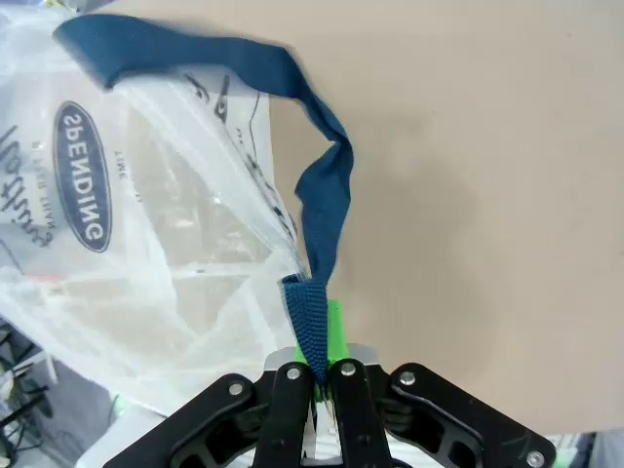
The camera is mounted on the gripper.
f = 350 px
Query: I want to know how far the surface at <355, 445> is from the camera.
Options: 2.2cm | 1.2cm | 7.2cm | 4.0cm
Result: 7.2cm
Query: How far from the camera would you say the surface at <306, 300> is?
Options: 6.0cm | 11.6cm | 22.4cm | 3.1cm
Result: 11.6cm
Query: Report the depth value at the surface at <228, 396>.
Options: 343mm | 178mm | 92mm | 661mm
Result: 92mm
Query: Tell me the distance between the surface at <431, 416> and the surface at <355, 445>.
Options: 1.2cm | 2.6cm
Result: 2.6cm
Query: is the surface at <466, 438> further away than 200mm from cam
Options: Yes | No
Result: No
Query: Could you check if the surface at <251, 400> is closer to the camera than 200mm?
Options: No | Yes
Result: Yes
